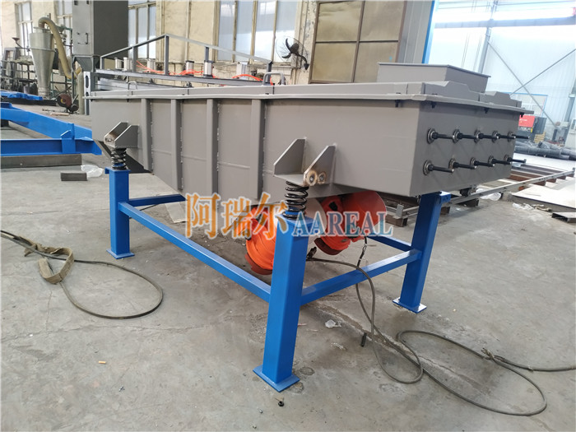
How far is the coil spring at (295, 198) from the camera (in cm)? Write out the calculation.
Edges: (297, 184), (293, 220)
Actual size ~ 15.4 cm
Size in pixels = sqrt((297 - 293)**2 + (220 - 184)**2) = 36 px
Focal length ~ 400 px
Distance from the camera = focal length * actual size / size in pixels = 400 * 15.4 / 36 = 171.1 cm
